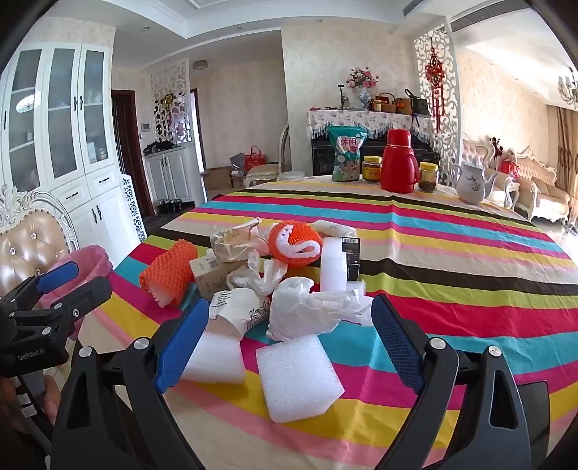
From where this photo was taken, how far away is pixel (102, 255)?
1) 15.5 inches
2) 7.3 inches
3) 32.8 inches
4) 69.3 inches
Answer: 1
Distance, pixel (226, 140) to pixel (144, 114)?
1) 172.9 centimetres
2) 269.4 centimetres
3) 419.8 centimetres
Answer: 1
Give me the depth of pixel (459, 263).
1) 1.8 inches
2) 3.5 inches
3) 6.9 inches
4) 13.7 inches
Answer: 4
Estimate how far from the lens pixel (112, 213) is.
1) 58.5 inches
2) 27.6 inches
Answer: 1
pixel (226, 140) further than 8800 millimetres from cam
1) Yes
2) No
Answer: 2
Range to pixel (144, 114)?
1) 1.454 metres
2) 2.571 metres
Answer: 2
